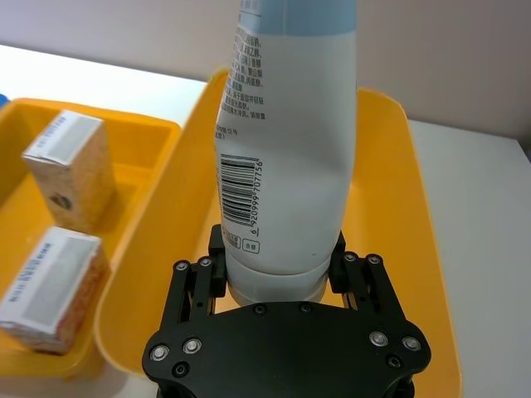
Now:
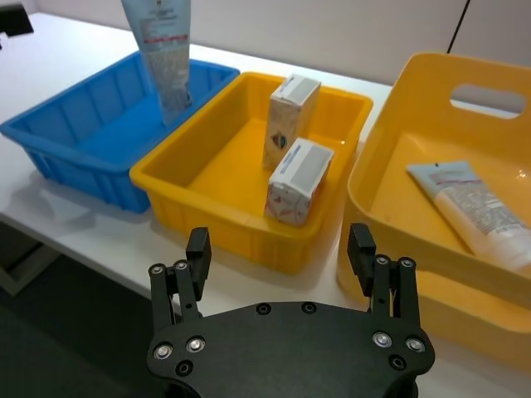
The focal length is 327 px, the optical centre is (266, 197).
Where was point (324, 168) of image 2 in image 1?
[83, 272]
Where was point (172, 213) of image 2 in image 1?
out of view
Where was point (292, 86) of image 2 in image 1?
[59, 134]
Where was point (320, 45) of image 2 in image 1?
[135, 41]
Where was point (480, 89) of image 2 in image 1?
hidden
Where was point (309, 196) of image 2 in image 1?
[52, 330]
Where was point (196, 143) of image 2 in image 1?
out of view
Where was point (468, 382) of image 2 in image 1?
out of view
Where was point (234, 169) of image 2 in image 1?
[18, 234]
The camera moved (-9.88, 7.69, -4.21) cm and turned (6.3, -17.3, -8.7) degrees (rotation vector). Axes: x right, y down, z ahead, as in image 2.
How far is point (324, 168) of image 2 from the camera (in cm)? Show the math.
Match in image 1: (83, 272)
Lens distortion: small
Corrected for the turn = (83, 272) rotated by (-6.3, 17.3, 8.7) degrees = (183, 281)
Shift in x = 183 - 324 = -141 px
Pixels from centre = 183 - 266 = -83 px
Depth = (focal length · move right - pixels from centre · move ahead) / shift = (327 · (-9.88) - (-83) · (-4.21)) / (-141) = (-3230.76 - 349.43) / (-141) = -3580.19 / (-141) = 25.4 cm
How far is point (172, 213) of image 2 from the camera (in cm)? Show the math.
Match in image 1: out of view, so can't triangulate
Depth by eye ≈ 31.3 cm
